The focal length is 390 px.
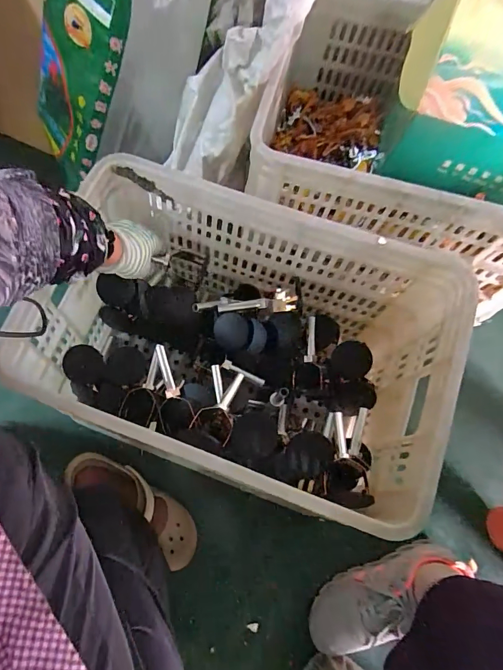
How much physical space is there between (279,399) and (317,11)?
0.712 m

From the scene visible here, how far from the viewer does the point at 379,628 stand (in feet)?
1.878

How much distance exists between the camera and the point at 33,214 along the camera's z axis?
322 mm

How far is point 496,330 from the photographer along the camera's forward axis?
2.964 feet

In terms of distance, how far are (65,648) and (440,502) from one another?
2.316 ft

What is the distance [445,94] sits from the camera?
651 millimetres

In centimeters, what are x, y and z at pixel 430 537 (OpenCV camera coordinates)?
(30.9, 37.8, 70.8)

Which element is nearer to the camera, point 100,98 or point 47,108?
point 100,98

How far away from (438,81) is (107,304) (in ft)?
1.902

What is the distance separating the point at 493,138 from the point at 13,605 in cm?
84.5

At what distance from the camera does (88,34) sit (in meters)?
0.581

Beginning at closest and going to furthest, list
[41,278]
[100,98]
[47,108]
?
[41,278] → [100,98] → [47,108]

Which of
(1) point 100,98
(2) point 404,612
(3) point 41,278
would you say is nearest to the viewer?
(3) point 41,278

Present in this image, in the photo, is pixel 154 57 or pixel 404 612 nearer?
pixel 404 612

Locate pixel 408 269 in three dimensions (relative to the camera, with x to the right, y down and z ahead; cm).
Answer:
(20.5, -7.7, 59.2)

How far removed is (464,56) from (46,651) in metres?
0.874

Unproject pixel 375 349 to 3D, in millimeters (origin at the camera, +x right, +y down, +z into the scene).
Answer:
(209, 43, 746)

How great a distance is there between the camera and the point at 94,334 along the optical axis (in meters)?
0.684

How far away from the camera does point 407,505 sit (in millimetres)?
455

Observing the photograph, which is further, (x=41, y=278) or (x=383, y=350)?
(x=383, y=350)

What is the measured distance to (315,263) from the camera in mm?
625

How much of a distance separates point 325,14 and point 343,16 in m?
0.032

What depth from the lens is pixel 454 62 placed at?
653mm
